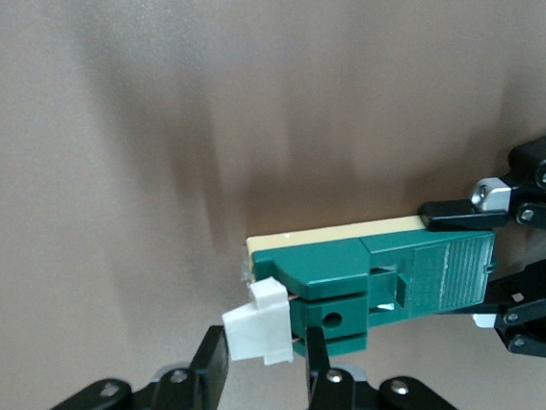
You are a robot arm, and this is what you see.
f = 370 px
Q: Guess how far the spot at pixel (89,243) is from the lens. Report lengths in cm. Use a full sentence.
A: Relative to the camera, the spot at pixel (89,243) sits at a depth of 17.8cm.
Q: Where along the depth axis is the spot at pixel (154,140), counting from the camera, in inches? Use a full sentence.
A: The distance from the camera to the spot at pixel (154,140) is 6.5in.
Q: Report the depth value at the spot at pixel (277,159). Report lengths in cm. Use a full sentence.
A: The camera sees the spot at pixel (277,159) at a depth of 17.7cm.
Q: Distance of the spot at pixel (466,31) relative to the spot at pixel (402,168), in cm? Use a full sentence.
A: The straight-line distance between the spot at pixel (402,168) and the spot at pixel (466,31) is 6.9cm.
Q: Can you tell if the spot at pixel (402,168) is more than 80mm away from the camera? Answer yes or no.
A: Yes.
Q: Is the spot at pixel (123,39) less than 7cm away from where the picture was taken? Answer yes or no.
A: No.
